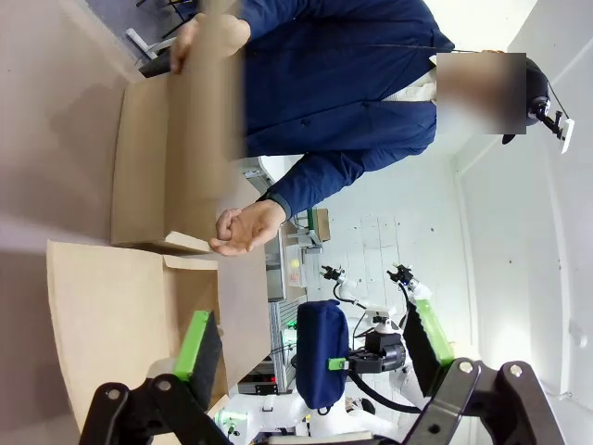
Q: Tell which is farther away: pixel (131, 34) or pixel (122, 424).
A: pixel (131, 34)
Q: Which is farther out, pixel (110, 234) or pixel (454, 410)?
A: pixel (110, 234)
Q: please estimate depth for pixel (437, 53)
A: around 604 millimetres
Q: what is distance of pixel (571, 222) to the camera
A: around 1682 millimetres
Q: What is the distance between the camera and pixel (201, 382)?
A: around 105 millimetres
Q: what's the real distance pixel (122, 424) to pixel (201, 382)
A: around 33 millimetres
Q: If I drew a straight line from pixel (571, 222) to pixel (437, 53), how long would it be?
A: around 1882 millimetres
